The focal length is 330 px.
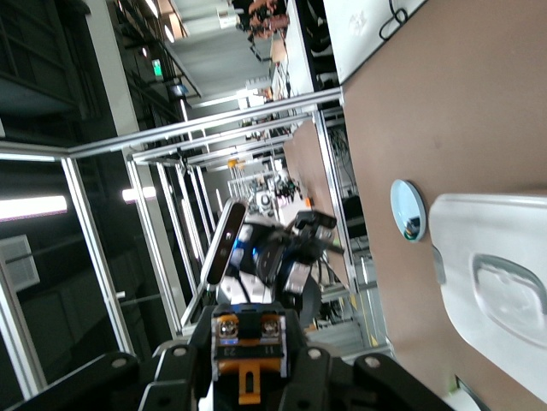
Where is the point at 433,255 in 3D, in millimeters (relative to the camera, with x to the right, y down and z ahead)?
(263, 81, 548)

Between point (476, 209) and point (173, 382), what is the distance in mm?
424

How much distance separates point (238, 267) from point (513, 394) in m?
0.683

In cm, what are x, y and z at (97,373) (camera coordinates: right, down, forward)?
(-5.7, 5.3, 10.4)

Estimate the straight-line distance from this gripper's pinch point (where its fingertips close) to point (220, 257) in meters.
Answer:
0.207

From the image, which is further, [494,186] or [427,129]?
[427,129]

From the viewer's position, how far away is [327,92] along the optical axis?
133.2cm

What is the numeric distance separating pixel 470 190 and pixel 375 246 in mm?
763

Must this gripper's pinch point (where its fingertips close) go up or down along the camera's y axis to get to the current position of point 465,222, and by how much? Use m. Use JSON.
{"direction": "up", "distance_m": 0.039}

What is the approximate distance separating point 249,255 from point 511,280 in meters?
0.308

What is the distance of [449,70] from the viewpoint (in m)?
0.640

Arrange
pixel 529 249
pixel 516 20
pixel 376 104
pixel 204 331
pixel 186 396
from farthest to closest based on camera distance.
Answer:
pixel 376 104 → pixel 516 20 → pixel 529 249 → pixel 204 331 → pixel 186 396

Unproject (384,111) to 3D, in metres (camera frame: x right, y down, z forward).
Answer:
(0.327, -0.286, 0.993)

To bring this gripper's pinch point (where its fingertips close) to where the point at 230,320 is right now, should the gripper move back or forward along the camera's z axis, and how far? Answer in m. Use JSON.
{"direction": "back", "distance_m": 0.034}

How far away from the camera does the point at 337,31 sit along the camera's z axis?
1232 mm

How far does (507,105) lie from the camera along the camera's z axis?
52.1 cm

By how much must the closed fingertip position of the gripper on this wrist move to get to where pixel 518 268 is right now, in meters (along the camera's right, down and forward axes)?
(0.282, 0.009, 0.202)

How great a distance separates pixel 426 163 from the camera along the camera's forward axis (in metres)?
0.815

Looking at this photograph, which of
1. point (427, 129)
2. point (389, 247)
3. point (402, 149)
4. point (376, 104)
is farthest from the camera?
point (389, 247)

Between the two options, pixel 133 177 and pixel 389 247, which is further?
pixel 133 177

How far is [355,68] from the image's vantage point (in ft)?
3.740

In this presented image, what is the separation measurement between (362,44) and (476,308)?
858mm

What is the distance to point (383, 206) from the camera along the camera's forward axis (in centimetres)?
119.3

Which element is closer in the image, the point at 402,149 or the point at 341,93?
the point at 402,149

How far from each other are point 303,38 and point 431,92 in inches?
61.56

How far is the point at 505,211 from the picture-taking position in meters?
0.362

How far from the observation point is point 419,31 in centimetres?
71.3
